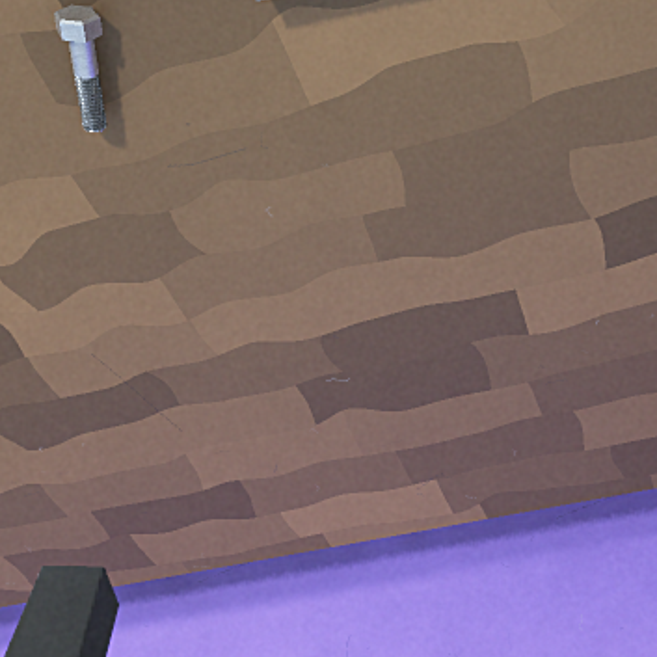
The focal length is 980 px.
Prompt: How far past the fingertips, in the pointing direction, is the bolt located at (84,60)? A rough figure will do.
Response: approximately 12 in

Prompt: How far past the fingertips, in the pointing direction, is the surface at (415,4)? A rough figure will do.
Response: approximately 12 in

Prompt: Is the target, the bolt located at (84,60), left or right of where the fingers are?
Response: left

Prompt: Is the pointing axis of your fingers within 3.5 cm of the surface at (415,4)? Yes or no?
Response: no

